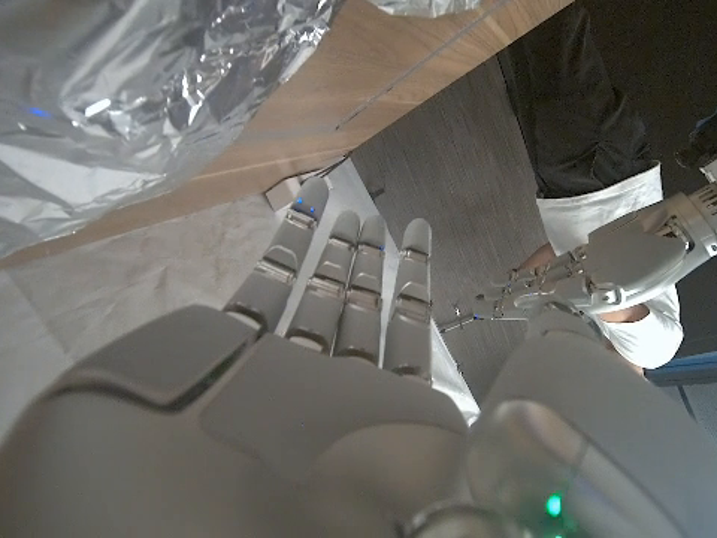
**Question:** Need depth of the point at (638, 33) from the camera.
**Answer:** Roughly 113.0 centimetres.

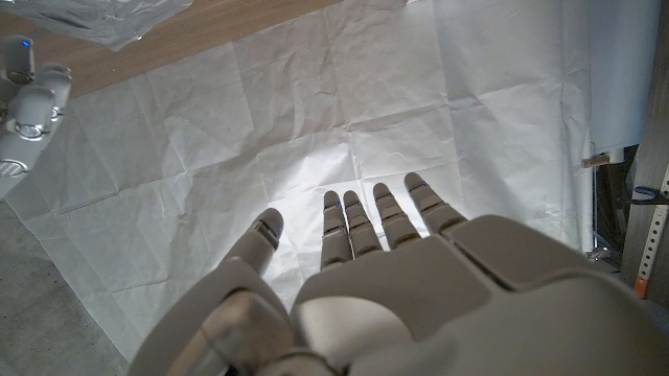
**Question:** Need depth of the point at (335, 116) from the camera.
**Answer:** Roughly 53.7 centimetres.

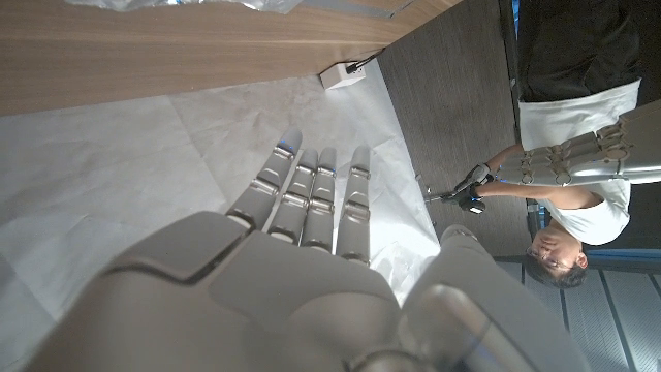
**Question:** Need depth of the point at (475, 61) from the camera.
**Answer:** Roughly 146.4 centimetres.

